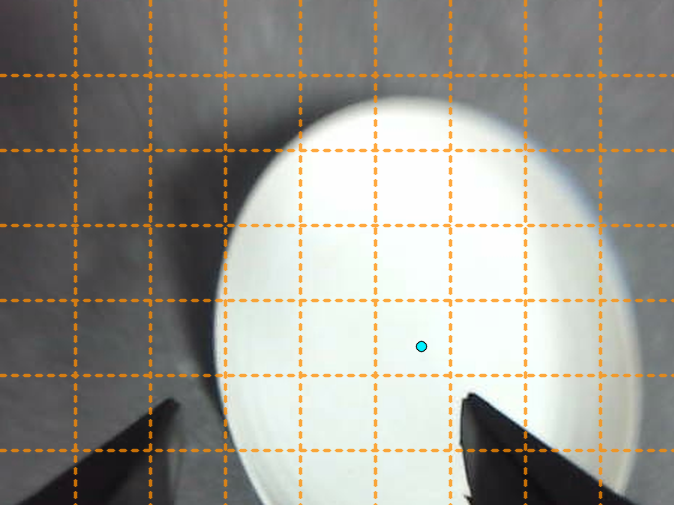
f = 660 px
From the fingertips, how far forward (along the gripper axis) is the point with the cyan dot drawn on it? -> 15.9 centimetres
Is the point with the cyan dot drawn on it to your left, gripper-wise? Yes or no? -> no
